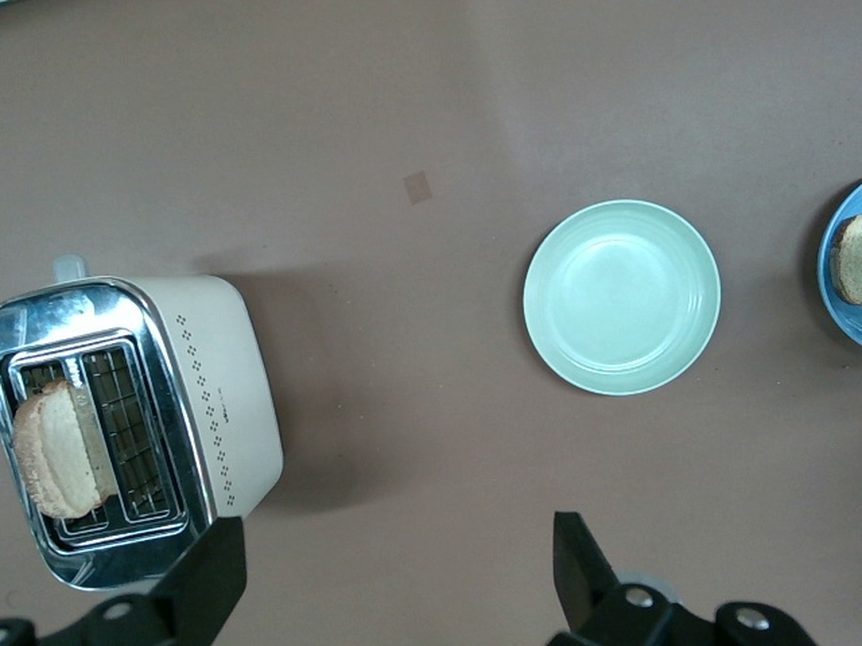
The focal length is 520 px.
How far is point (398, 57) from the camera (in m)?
0.539
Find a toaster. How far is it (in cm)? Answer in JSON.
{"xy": [163, 350], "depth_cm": 40.0}
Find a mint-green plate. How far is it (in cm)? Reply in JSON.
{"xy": [624, 285], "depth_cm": 54.8}
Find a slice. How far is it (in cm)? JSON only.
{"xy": [63, 463], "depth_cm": 38.0}
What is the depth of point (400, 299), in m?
0.568
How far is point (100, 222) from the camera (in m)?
0.574
